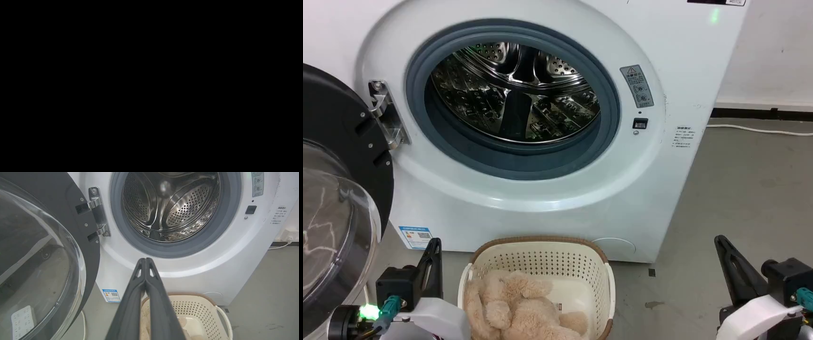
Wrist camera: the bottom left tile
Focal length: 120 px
Does the basket @ (201, 305) fall at a range of less than 400 mm from the camera?
no
Looking at this photo, what's the depth of pixel (254, 314)?
553 mm
whether the door @ (31, 255) is farther from the viewer than the steel drum @ (179, 206)
no
Checking: how far is the washer @ (237, 249) from my camera right now?
364 mm
Which would the camera see as farther away: pixel (251, 188) or pixel (22, 275)?
pixel (251, 188)
Quick one: pixel (238, 230) nearer the lens than pixel (239, 285)?
yes
Estimate how far from the lens pixel (225, 293) is.
500 mm
how far away is pixel (207, 314) from the camera in this shot
488 mm
